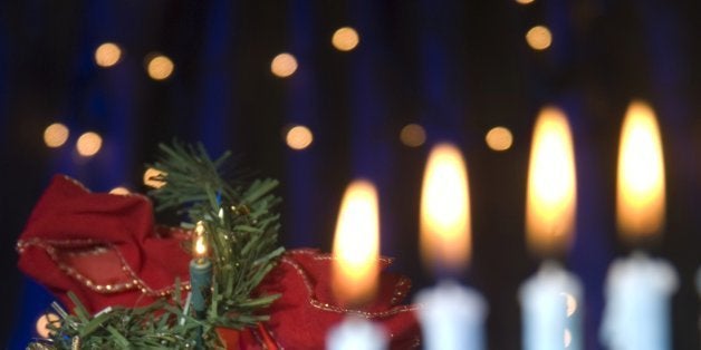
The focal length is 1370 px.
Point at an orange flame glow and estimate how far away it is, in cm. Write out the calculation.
Location: (550, 185)
Edge pixels: (549, 254), (553, 107)
Size in pixels = sqrt((553 - 549)**2 + (254 - 107)**2) = 147 px
Real size ~ 3.1 cm
Depth = focal length * real size / size in pixels = 1370 * 3.1 / 147 = 28.9 cm
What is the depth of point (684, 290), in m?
0.282
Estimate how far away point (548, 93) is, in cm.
28.9
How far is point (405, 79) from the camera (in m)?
0.290
